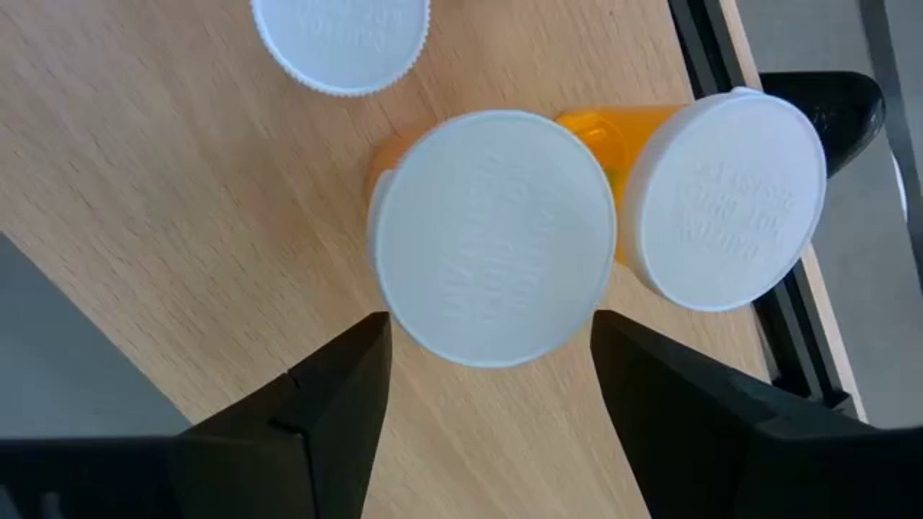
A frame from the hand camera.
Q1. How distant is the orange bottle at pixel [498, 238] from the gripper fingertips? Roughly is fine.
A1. 4 centimetres

